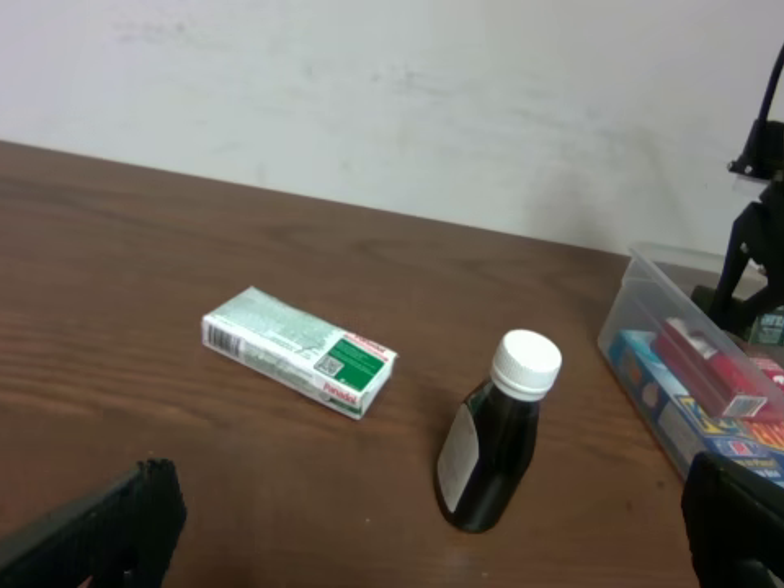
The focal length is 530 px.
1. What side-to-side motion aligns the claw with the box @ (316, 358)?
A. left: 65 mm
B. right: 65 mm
A
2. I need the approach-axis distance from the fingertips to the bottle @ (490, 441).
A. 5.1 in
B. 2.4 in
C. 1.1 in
A
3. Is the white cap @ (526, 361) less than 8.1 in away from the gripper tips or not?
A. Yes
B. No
A
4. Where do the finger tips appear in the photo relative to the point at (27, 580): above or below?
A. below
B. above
B
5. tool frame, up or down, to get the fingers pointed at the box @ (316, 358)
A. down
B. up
A
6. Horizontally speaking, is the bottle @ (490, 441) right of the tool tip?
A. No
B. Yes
B
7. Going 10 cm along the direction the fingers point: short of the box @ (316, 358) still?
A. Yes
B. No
A
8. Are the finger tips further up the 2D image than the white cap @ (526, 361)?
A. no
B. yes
A
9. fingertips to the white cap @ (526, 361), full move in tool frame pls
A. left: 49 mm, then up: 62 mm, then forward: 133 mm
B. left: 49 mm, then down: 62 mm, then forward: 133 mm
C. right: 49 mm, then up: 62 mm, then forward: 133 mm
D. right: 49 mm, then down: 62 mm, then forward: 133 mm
D
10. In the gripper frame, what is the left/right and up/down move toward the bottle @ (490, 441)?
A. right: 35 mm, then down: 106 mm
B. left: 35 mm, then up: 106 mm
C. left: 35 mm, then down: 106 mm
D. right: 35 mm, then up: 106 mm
A
